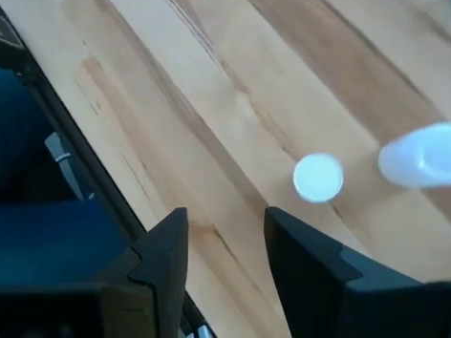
> Would the white cap at [317, 171] need to be nudged right or left to be horizontally centred in the image?
A. left B. right
A
> Is the white cap at [317, 171] narrow enough for fingers limited to a 0.5 in opening?
A. Yes B. No
B
> In this photo, with respect to the white cap at [317, 171], does the white bottle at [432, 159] appear left or right?
A. right B. left
A
